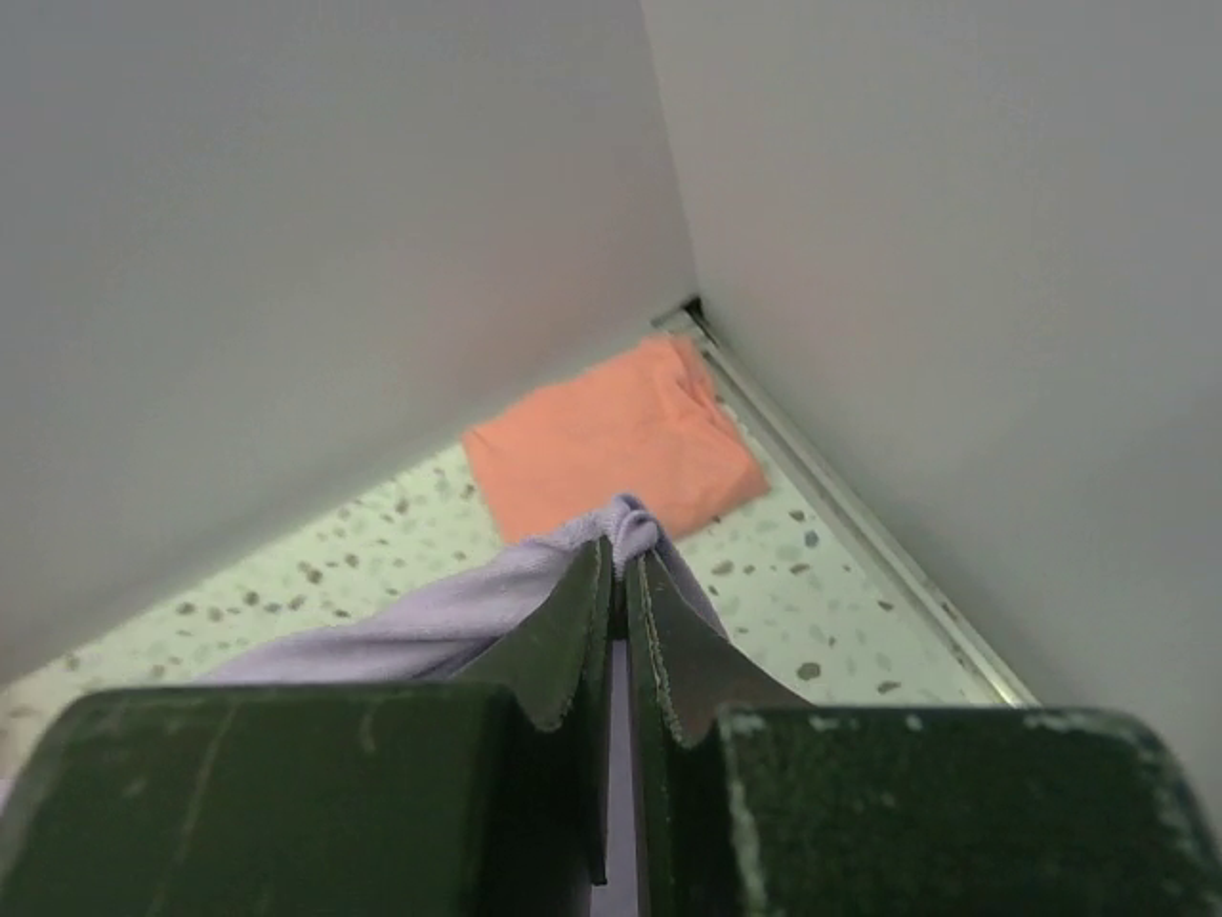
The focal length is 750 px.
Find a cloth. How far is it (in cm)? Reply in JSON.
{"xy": [638, 425], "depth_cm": 73.7}
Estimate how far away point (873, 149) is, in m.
0.434
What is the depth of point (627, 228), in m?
0.762
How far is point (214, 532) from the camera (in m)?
0.782
